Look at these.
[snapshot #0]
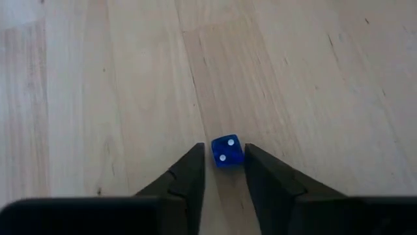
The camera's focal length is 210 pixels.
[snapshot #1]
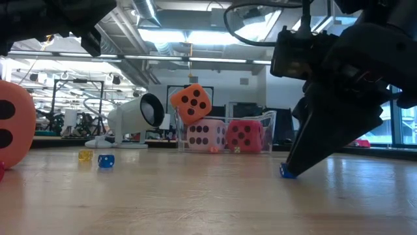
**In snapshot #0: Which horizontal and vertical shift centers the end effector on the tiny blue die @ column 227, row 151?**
Left: 0.1 cm; up: 0.4 cm.

